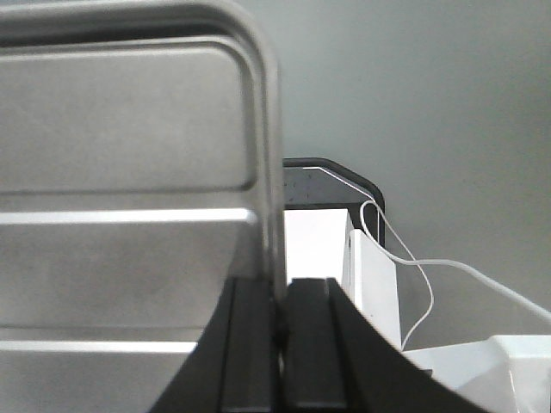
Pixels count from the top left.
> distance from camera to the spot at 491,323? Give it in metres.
Around 1.410 metres.
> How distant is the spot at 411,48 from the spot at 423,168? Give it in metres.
That's roughly 0.253 metres.
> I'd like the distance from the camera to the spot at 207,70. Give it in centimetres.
11.3 centimetres, roughly.
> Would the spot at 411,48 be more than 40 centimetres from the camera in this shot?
Yes
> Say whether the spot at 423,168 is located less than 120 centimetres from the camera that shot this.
Yes
